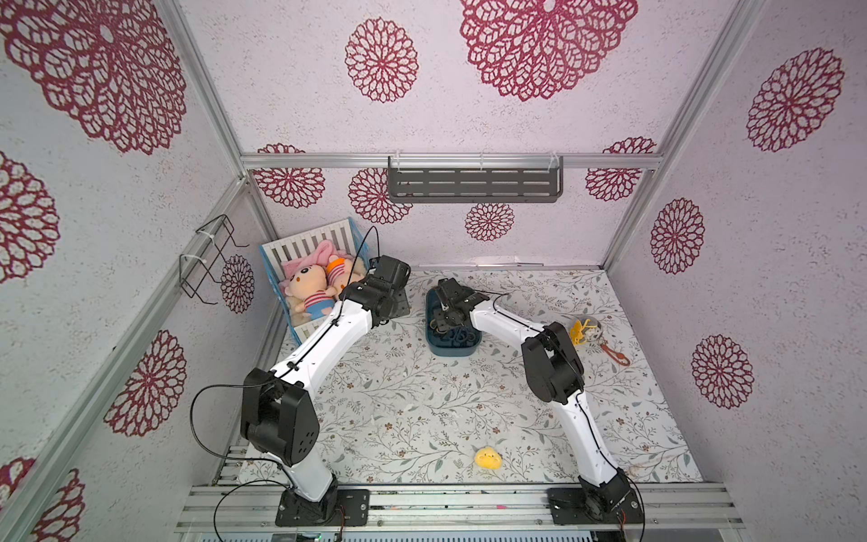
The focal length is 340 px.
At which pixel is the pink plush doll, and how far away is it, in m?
(304, 279), 0.985 m
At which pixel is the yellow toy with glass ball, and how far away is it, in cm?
(584, 330), 98.9 cm
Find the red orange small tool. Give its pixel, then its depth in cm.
(616, 356), 100.8 cm
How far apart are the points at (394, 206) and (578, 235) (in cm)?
65.5
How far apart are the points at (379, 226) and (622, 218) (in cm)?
82.2
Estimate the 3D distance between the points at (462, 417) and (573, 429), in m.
0.322
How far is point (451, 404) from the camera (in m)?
0.917
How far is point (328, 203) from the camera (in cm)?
108.1
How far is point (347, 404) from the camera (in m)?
0.915
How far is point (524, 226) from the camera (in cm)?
117.9
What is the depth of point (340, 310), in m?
0.554
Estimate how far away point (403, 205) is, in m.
1.100
